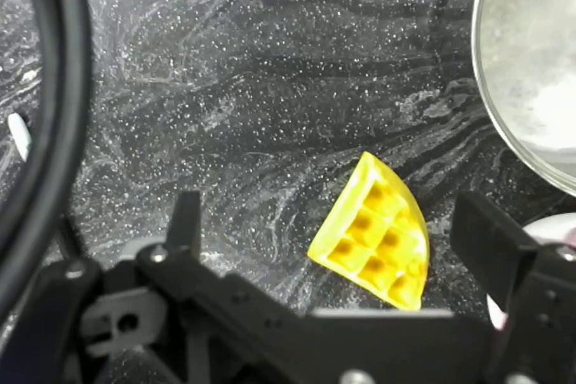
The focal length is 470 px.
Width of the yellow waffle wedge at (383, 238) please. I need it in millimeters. 70 millimetres
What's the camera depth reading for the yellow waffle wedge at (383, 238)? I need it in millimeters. 304 millimetres
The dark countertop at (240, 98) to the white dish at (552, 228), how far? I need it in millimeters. 222 millimetres
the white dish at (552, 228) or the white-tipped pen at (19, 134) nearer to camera the white dish
